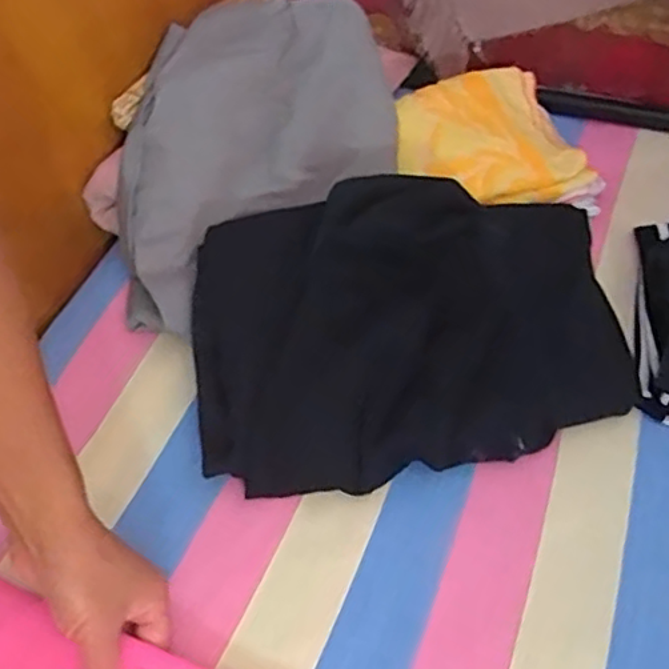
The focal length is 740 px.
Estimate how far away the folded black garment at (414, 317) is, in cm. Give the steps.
Opposite edges: (191, 342), (626, 342)
Physical span ≈ 33.6 cm
Span in the image = 626 − 191 = 435 px
Distance = focal length × physical span ÷ span in the image = 740 × 33.6 ÷ 435 = 57.2 cm
